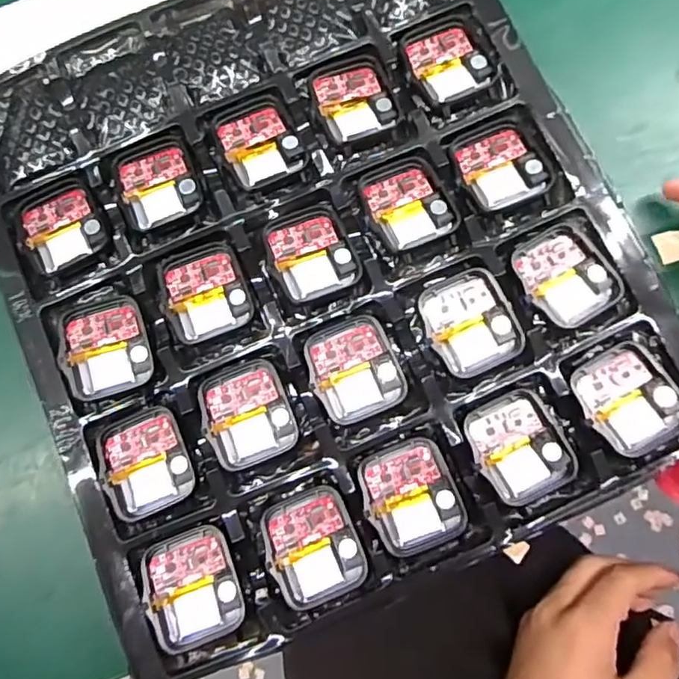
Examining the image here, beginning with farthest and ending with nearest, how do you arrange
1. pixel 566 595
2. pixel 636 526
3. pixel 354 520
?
pixel 636 526 → pixel 566 595 → pixel 354 520

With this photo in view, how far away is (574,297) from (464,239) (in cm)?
5.3

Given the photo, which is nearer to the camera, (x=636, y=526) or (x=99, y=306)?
(x=99, y=306)

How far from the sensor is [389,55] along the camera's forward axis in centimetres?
27.2

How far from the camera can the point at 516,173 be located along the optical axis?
0.881ft

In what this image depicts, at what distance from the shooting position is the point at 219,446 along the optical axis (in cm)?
25.3

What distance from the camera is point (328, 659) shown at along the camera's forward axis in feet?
1.311

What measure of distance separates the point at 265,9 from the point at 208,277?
13.9 centimetres

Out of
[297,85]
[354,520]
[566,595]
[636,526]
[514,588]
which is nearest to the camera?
[354,520]

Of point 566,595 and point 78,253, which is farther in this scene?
point 566,595

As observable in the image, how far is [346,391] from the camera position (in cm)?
25.8

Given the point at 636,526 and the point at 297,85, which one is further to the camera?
the point at 636,526

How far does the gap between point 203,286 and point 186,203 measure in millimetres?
40

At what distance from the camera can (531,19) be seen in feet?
0.979

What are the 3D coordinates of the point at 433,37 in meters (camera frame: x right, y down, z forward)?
(0.045, -0.145, 0.278)

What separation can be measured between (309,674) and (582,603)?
17.8cm

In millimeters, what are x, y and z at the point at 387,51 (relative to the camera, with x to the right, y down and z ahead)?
(23, -135, 272)

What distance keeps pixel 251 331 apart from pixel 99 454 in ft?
0.275

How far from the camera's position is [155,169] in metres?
0.270

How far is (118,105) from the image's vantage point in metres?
0.277

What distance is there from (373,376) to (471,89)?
0.141 m

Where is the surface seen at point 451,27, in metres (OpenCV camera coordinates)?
(0.053, -0.150, 0.278)

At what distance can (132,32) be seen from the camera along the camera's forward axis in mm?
279
